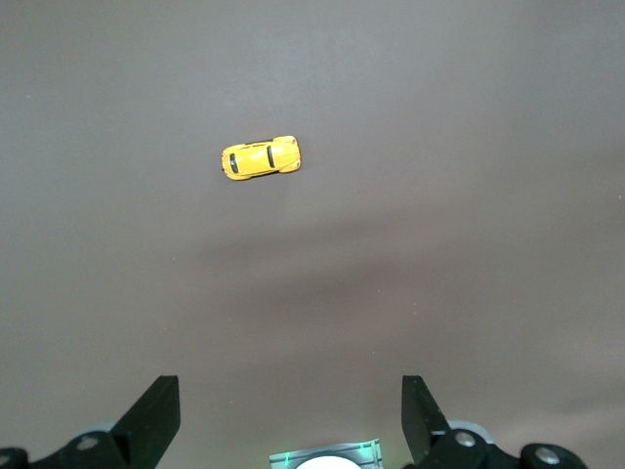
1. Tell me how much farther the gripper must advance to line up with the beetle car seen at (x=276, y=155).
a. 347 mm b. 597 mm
a.
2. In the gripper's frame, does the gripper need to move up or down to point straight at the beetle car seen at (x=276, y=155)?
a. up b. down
a.
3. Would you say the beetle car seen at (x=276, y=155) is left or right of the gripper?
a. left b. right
a.
